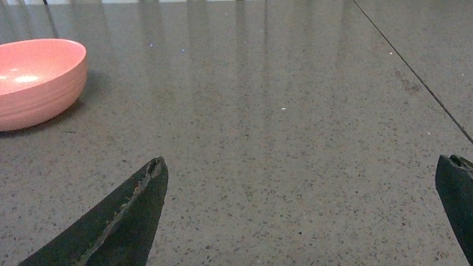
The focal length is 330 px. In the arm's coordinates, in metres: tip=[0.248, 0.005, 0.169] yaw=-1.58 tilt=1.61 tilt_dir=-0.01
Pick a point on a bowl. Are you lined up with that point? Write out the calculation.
Bowl: at (41, 71)
Spot straight below the gripper: below the picture
Error right in the picture ~ -0.274 m
Error up in the picture ~ 0.271 m
Picture right, in the arm's axes = (cos(yaw), sin(yaw)) = (cos(-1.58), sin(-1.58)) = (-0.009, -1.000)
Picture up, in the arm's axes = (-sin(yaw), cos(yaw)) = (1.000, -0.009)
Move = error right * picture right + error up * picture up = -0.274 * (-0.009, -1.000) + 0.271 * (1.000, -0.009) = (0.273, 0.272) m
Goal = tip + move = (0.248, 0.005) + (0.273, 0.272) = (0.521, 0.277) m
Length of the move = sqrt(0.273**2 + 0.272**2) = 0.385 m
Lined up (within 0.02 m)? 0.385 >= 0.02, so no
